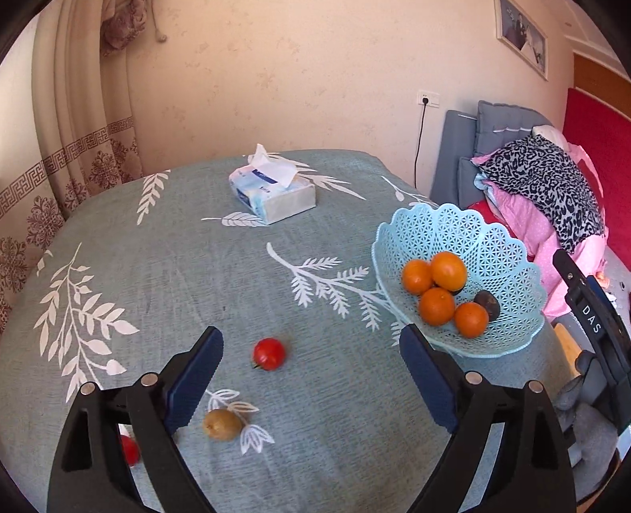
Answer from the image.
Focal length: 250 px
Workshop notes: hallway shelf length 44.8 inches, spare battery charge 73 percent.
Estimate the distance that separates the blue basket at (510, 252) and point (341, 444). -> 0.30 meters.
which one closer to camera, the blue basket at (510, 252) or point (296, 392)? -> Point (296, 392).
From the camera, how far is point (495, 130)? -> 1.06 meters.
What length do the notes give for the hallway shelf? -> The notes give the hallway shelf's length as 44.8 inches.
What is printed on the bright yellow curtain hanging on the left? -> The curtain on the left is beige rather than bright yellow, and it has a brown key-like border and floral motifs.
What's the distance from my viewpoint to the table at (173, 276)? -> 0.27 meters.
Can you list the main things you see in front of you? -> Table, tablecloth, tissue box, fruit, basket, curtain, clothes pile
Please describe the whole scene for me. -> A table covered with a grey-green cloth with white leaf patterns stands in a room with pale walls. On it are a tissue box, a light blue openwork basket holding orange fruits and a dark one, and a few loose small round items. A patterned curtain hangs on the left, and a pile of clothes and fabric sits on the right.
